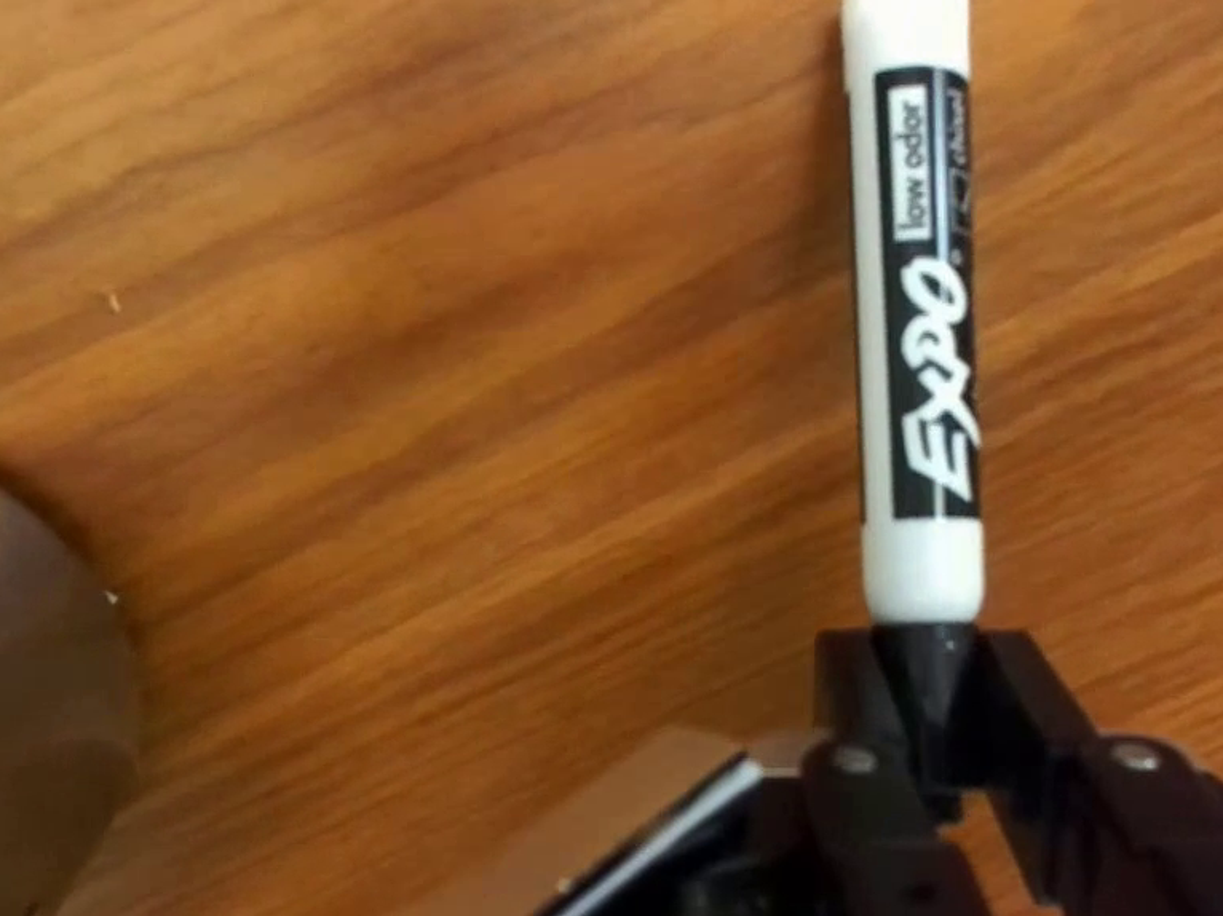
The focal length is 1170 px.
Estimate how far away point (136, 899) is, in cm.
21.1
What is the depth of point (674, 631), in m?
0.208
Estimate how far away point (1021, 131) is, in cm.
18.6
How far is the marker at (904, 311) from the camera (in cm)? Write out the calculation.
True size ≈ 1.6 cm
Opposite edges: (856, 313), (971, 310)
Size in the image = √((971 − 856)² + (313 − 310)²) = 115 px
Distance from the camera = focal length × true size ÷ size in the image = 1170 × 1.6 ÷ 115 = 16.3 cm
